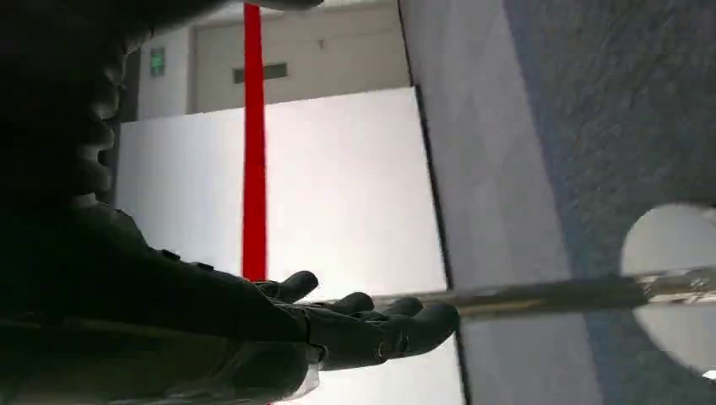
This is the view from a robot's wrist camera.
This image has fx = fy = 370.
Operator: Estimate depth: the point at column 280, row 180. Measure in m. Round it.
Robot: About 3.37 meters.
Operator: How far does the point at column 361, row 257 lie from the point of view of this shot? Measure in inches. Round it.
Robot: About 123 inches.
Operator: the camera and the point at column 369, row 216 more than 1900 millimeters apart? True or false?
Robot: True.
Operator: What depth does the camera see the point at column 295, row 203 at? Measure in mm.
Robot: About 3303 millimeters.
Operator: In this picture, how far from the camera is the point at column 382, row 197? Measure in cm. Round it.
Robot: About 324 centimeters.
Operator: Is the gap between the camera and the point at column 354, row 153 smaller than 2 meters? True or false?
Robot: False.
